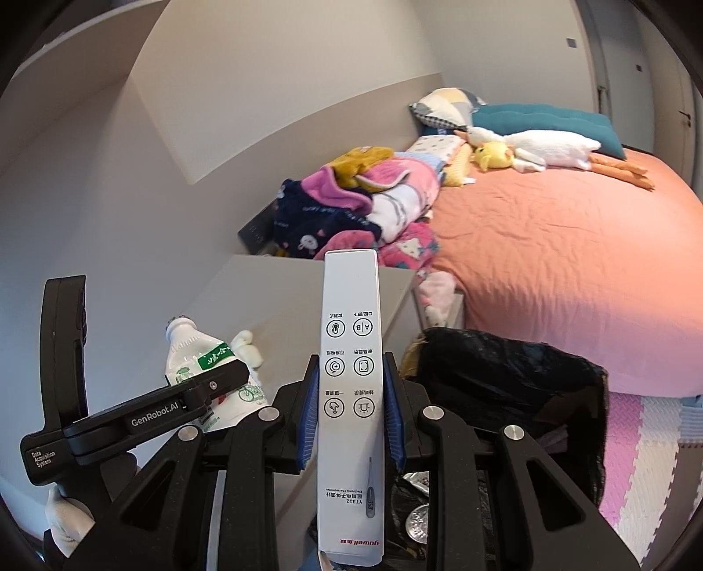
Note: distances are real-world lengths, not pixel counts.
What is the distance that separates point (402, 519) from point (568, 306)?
66.1 cm

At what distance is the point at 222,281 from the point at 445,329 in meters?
0.497

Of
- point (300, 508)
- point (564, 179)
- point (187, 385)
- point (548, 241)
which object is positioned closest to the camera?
point (187, 385)

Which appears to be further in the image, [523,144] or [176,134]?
[523,144]

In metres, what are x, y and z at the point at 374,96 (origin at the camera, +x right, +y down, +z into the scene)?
(0.105, -0.973, 1.058)

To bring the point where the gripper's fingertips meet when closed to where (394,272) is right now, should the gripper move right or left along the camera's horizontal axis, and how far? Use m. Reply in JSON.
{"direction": "right", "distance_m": 0.060}

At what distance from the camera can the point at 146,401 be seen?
3.61 inches

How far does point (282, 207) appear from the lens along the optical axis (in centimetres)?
65.9

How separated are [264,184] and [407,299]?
1.863ft

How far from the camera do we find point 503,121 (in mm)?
1204

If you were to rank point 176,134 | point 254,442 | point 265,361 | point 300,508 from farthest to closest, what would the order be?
point 176,134
point 265,361
point 300,508
point 254,442

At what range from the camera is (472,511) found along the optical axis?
40mm

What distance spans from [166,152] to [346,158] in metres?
0.578

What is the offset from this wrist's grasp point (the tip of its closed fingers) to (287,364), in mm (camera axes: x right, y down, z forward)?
(-90, 57, 220)

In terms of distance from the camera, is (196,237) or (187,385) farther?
(196,237)

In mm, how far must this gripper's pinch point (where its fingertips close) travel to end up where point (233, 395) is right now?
92

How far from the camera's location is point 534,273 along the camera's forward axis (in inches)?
25.44

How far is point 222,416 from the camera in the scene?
5.72 inches

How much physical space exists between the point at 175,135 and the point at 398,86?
1345 millimetres

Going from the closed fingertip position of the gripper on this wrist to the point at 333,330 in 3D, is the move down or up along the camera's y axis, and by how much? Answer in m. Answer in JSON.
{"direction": "up", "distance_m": 0.021}

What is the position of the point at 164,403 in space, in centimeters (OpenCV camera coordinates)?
(-9.2, 5.3, 9.9)

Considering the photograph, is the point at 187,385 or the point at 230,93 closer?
the point at 187,385

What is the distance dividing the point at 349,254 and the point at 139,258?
1.872 ft

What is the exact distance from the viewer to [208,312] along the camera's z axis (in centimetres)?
51.0

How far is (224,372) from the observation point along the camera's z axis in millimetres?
157

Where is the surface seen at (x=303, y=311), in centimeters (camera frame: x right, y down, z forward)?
(-7.6, 2.5, 41.0)

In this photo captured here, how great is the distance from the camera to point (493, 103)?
1815 millimetres
